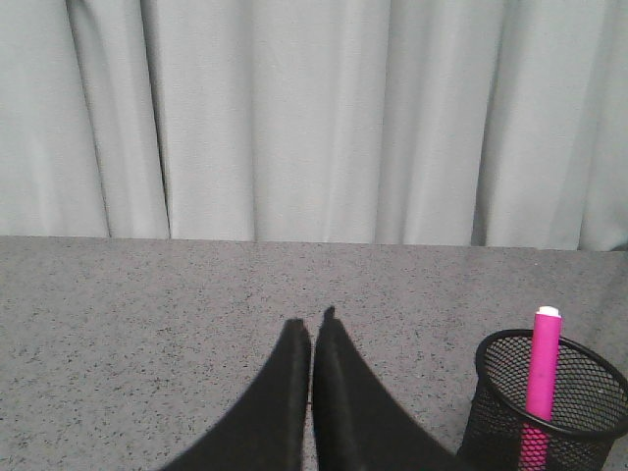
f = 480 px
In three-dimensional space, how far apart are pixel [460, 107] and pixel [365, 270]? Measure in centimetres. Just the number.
22.5
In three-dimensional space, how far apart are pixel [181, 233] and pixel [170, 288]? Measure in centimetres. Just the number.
11.2
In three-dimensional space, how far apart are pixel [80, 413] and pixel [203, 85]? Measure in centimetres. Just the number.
33.9
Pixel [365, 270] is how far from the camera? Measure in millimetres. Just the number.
576
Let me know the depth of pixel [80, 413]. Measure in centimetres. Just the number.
35.8
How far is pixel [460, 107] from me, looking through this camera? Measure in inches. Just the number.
22.8
